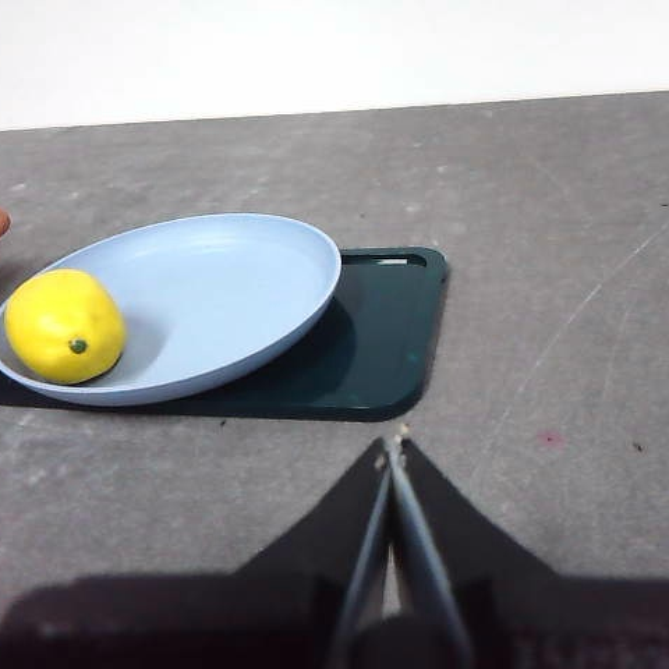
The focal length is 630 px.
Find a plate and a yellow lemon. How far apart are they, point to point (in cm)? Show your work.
Plate: at (218, 291), depth ≈ 39.7 cm
Yellow lemon: at (66, 331), depth ≈ 30.4 cm
Gap across the image ≈ 5.3 cm
Depth gap = 39.7 − 30.4 = 9.3 cm
Straight-line distance = √(gap across the image² + depth gap²) = √(5.3² + 9.3²) = 10.7 cm
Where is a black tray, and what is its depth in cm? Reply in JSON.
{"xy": [360, 365], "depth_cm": 33.4}
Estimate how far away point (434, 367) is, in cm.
33.6
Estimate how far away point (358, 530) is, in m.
0.09
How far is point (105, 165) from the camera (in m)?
0.66
